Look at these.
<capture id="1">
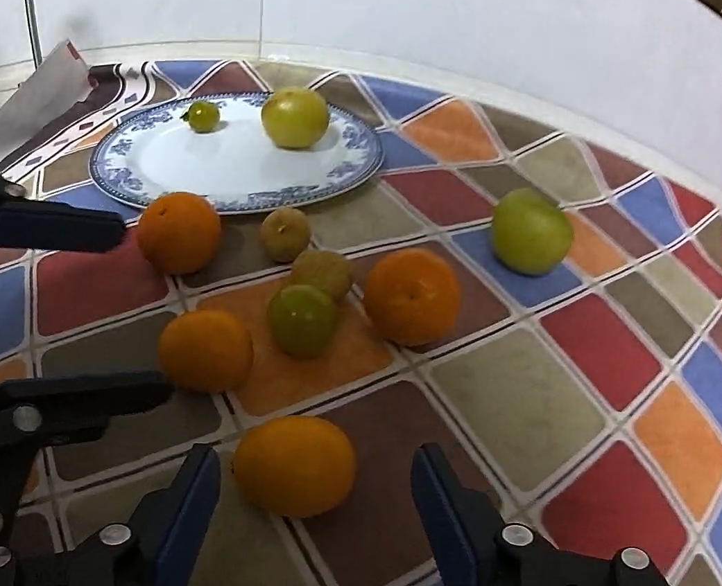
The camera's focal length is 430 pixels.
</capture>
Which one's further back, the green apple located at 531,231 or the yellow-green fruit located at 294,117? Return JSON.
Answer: {"estimate": "yellow-green fruit"}
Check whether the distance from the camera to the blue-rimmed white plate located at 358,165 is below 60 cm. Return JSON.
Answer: {"estimate": true}
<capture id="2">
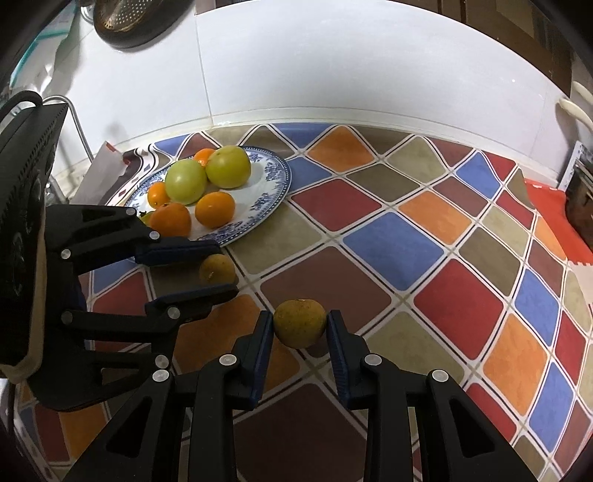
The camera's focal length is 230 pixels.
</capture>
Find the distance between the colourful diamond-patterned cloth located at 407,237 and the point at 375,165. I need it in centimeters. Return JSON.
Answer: {"estimate_cm": 13.4}
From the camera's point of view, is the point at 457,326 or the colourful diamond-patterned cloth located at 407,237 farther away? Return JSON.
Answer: {"estimate": "colourful diamond-patterned cloth located at 407,237"}
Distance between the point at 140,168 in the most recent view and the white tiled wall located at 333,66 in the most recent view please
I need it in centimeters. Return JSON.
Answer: {"estimate_cm": 36.9}
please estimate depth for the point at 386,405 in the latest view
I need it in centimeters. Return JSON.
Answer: {"estimate_cm": 5.4}
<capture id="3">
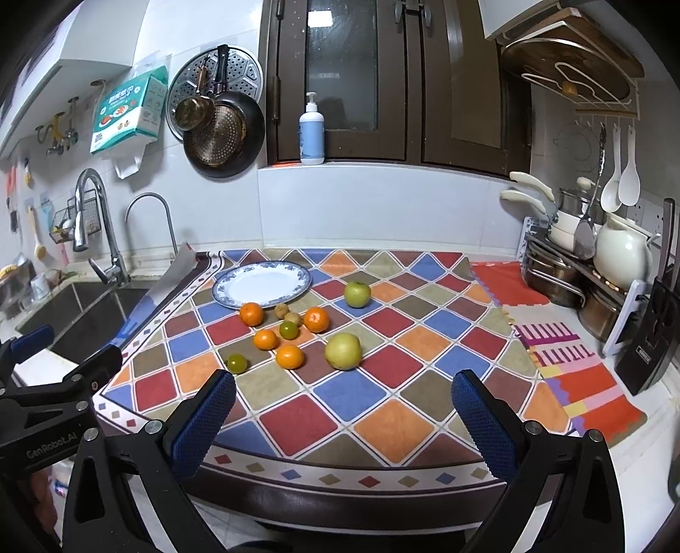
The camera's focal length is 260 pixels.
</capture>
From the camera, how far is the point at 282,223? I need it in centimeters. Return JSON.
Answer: {"estimate_cm": 63.0}
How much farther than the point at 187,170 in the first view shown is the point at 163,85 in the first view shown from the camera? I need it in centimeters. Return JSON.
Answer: {"estimate_cm": 10.9}
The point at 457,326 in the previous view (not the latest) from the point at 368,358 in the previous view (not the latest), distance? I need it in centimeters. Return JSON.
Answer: {"estimate_cm": 10.0}
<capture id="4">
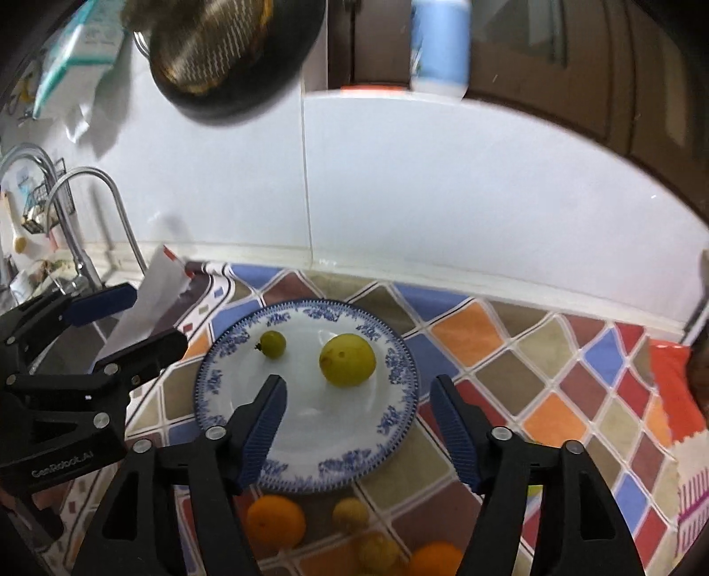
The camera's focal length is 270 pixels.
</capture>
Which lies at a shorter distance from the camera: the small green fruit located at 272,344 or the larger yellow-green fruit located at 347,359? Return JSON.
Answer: {"estimate": "larger yellow-green fruit"}
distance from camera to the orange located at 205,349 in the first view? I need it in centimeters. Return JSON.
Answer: {"estimate_cm": 14.1}
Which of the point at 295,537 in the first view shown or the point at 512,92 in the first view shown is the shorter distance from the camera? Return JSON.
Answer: {"estimate": "point at 295,537 in the first view shown"}
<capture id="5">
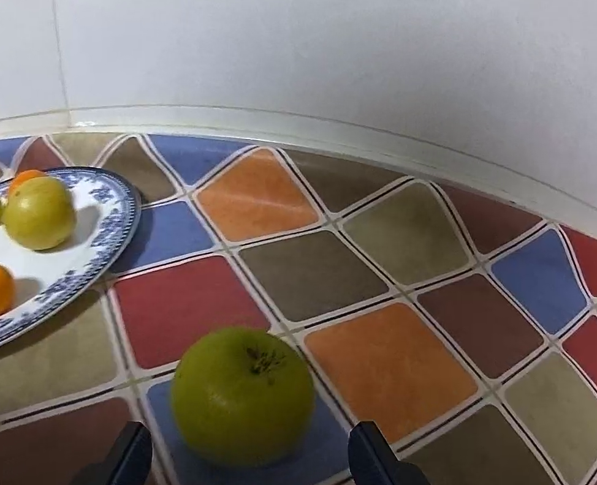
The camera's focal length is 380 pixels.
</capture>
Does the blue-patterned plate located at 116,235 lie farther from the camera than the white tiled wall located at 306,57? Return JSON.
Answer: {"estimate": false}
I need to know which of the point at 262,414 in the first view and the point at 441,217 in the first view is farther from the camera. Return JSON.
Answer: {"estimate": "point at 441,217 in the first view"}
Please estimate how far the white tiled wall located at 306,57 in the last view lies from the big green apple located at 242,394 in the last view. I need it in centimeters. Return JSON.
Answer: {"estimate_cm": 23.2}
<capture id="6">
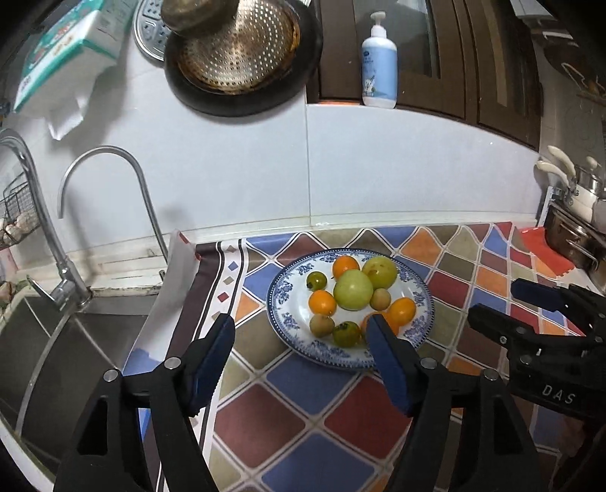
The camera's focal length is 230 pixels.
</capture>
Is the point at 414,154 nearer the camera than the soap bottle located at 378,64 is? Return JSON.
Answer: {"estimate": false}
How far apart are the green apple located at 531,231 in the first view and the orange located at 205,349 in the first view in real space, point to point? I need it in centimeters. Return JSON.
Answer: {"estimate_cm": 17.5}
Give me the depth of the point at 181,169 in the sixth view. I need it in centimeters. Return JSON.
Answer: {"estimate_cm": 31.6}
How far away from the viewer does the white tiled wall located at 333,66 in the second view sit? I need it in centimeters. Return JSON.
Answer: {"estimate_cm": 22.6}
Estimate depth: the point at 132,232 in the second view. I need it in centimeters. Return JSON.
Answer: {"estimate_cm": 11.2}
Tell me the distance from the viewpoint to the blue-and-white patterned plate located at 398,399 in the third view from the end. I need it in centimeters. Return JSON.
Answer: {"estimate_cm": 23.0}
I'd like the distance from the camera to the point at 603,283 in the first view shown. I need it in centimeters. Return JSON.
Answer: {"estimate_cm": 25.4}
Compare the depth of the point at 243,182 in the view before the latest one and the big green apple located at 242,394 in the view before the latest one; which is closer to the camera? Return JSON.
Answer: {"estimate": "big green apple located at 242,394 in the view before the latest one"}
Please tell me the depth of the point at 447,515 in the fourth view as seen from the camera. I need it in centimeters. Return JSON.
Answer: {"estimate_cm": 15.5}
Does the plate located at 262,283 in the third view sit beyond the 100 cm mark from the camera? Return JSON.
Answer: {"estimate": false}
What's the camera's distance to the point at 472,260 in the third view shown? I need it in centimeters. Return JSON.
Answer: {"estimate_cm": 65.0}
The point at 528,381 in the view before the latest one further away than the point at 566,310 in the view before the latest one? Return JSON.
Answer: {"estimate": false}
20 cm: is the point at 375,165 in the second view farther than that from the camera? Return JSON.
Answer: {"estimate": true}
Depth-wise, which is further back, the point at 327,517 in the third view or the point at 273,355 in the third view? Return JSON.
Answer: {"estimate": "point at 273,355 in the third view"}
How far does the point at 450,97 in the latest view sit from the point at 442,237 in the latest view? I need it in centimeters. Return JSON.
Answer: {"estimate_cm": 31.1}
